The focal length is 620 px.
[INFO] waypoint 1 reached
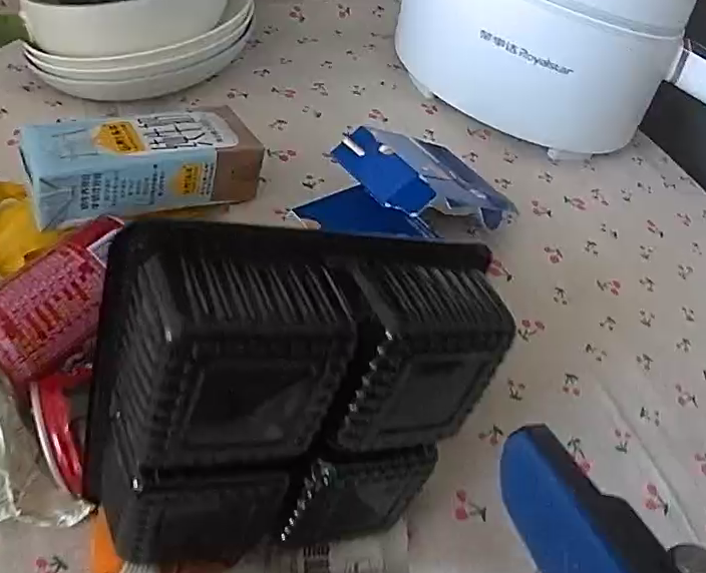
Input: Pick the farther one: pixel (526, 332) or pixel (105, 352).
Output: pixel (526, 332)
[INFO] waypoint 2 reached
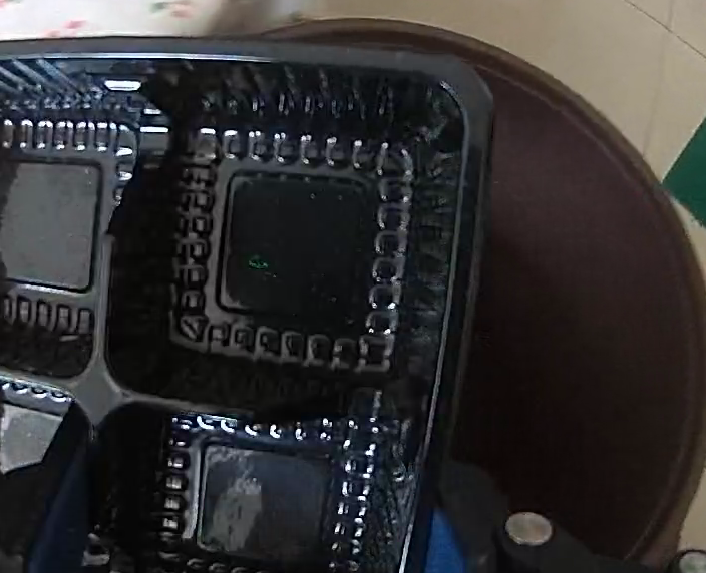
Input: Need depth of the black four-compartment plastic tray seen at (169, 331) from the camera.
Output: 10.6 centimetres
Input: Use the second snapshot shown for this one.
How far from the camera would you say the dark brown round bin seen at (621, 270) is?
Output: 28.1 centimetres
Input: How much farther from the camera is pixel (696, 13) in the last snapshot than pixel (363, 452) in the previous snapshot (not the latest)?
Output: 66.5 centimetres
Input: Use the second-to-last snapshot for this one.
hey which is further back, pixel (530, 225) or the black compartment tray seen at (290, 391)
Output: pixel (530, 225)
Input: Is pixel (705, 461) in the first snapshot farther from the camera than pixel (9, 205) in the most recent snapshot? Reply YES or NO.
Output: YES
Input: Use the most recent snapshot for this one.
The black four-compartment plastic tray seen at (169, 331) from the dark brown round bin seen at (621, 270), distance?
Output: 24.0 centimetres
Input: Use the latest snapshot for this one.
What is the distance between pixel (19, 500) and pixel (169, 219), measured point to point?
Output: 5.3 centimetres
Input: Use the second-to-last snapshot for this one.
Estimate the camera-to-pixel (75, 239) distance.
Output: 23.9 centimetres
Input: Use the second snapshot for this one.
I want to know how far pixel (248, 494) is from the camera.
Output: 10.9 centimetres
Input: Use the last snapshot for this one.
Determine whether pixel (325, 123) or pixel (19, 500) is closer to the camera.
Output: pixel (19, 500)
